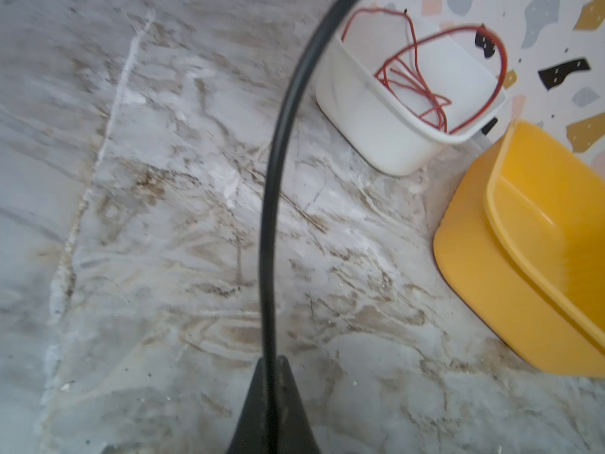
[INFO] the spot at column 241, row 257 depth estimate: 17.0 centimeters.
[INFO] camera depth of the spot at column 376, row 182: 26.8 centimeters.
[INFO] range to the spot at column 142, row 228: 15.0 centimeters.
[INFO] the spot at column 470, row 67 compared to the spot at column 104, row 419, nearer: The spot at column 104, row 419.
[INFO] est. distance the spot at column 142, row 228 to the spot at column 104, row 419: 9.2 centimeters.
[INFO] distance from camera to the spot at column 148, row 44: 22.5 centimeters.
